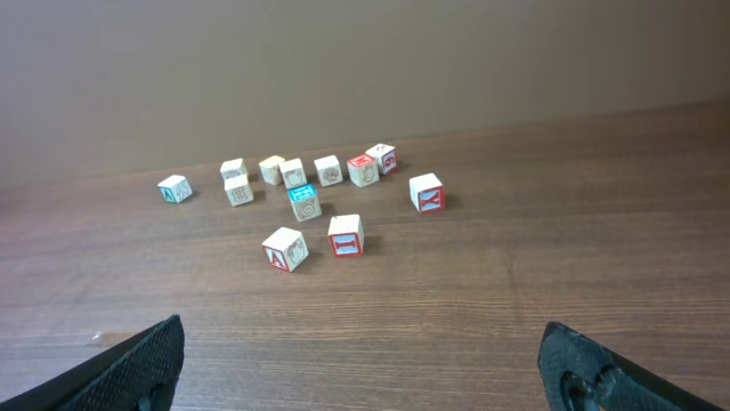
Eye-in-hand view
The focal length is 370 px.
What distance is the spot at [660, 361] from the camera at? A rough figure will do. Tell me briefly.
It's about 9 inches away.
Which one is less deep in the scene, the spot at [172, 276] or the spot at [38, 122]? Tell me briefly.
The spot at [172, 276], I think.
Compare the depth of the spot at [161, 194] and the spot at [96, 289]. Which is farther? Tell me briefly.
The spot at [161, 194], by depth.
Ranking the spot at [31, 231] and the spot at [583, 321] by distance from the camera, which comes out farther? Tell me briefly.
Farther: the spot at [31, 231]
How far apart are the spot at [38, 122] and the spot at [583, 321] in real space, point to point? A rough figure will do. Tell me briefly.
About 34 inches apart.
